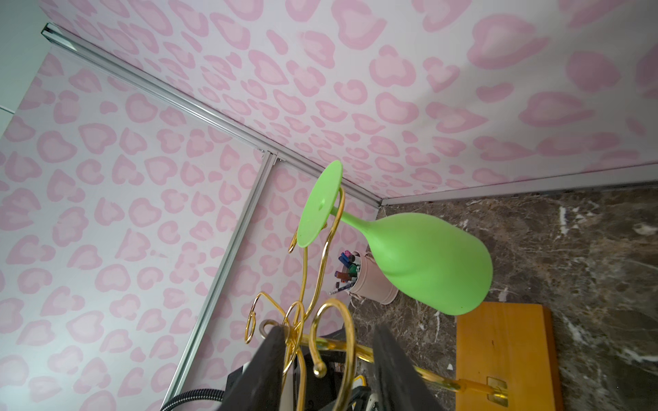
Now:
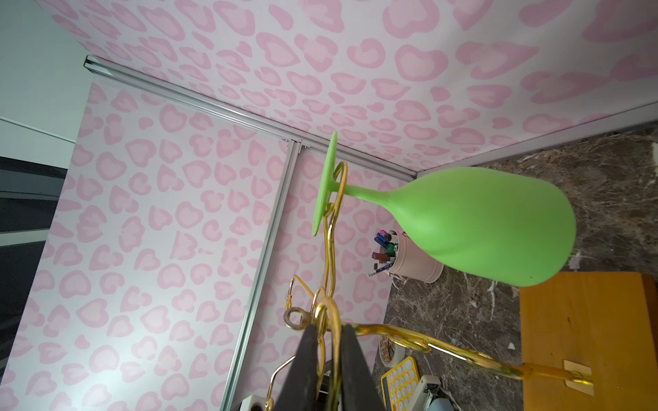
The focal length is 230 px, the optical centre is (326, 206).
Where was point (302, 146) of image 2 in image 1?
[278, 159]
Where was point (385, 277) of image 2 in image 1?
[344, 296]
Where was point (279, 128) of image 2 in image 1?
[256, 137]
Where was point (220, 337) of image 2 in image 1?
[162, 350]
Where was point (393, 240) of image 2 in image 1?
[356, 262]
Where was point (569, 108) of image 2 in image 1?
[506, 168]
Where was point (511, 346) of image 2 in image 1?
[450, 367]
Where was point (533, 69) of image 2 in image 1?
[483, 133]
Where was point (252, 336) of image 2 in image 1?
[200, 350]
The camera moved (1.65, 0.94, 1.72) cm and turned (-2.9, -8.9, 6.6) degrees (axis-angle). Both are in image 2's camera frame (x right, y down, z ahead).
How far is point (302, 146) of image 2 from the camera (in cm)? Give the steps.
In image 1: (278, 159)
Lens distortion: small
Corrected for the turn = (278, 159) rotated by (2.9, 8.9, -6.6) degrees = (308, 152)
Disparity in x = 308 - 302 = 6 px, too small to triangulate
Depth by eye ≈ 70.5 cm
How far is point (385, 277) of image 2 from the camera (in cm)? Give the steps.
In image 1: (344, 296)
Lens distortion: small
Corrected for the turn = (344, 296) rotated by (2.9, 8.9, -6.6) degrees = (390, 280)
Disparity in x = 390 - 385 = 5 px, too small to triangulate
Depth by eye ≈ 76.9 cm
